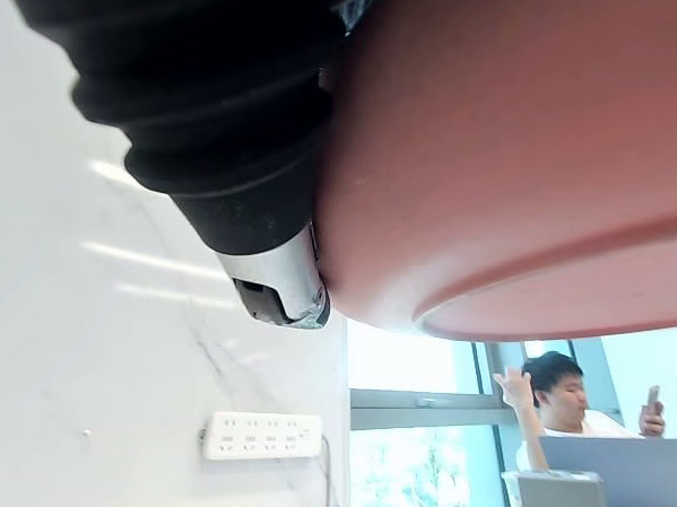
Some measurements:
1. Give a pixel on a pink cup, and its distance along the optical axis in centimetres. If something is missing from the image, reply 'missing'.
[510, 146], 6.5 cm
